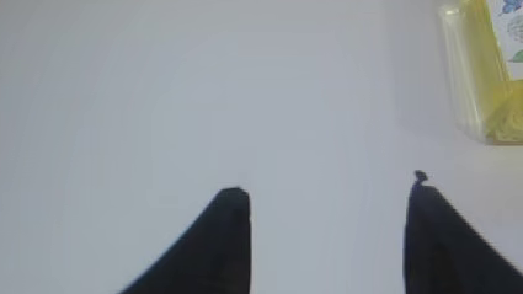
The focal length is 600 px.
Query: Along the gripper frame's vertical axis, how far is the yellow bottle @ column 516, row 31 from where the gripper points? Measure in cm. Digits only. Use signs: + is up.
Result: -4.4
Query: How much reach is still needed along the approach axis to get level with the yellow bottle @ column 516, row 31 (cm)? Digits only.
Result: 27.2
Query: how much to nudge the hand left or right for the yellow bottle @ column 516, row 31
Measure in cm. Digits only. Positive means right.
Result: +12.3
